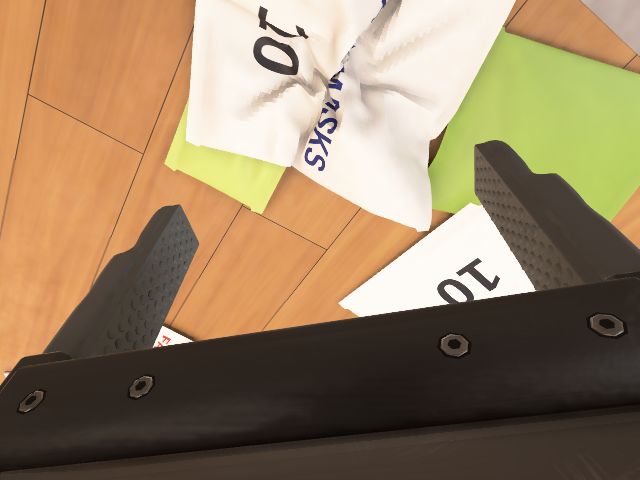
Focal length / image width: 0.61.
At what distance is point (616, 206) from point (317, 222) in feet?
1.32

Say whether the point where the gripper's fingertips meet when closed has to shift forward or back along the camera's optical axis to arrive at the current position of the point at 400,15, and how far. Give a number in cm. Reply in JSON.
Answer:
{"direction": "forward", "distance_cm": 23.4}

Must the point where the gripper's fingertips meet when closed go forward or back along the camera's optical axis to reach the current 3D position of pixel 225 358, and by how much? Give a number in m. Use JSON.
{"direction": "back", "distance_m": 0.086}

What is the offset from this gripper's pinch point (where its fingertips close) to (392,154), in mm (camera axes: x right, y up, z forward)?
(78, 78, 285)

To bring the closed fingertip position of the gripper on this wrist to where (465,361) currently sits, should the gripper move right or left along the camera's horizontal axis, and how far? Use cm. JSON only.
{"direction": "right", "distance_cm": 1.9}

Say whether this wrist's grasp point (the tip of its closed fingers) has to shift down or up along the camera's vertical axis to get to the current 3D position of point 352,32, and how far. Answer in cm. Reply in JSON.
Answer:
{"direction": "up", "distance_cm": 17.6}

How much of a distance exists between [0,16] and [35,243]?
31.0 cm

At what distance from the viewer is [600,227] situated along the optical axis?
0.293 feet

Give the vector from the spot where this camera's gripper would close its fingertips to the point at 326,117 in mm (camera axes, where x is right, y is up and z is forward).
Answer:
(5, 114, 268)

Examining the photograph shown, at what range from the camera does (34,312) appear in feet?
2.23

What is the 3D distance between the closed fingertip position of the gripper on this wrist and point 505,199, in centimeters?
6.4

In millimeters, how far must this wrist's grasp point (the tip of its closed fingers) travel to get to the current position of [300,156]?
333

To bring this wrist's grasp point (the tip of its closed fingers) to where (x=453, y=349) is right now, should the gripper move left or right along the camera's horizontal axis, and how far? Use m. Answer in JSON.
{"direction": "right", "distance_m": 0.017}

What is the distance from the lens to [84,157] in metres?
0.51

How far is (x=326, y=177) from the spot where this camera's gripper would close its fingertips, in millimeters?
320

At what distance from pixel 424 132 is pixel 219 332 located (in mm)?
476

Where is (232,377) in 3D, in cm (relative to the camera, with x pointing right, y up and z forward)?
(-1.4, -2.2, 6.3)

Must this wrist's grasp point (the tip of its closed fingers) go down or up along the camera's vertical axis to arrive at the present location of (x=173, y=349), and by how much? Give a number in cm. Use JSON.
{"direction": "down", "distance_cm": 3.6}

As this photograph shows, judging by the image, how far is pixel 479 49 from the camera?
0.40 m

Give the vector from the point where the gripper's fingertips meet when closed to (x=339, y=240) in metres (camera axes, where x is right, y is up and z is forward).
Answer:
(0.027, -0.017, 0.428)
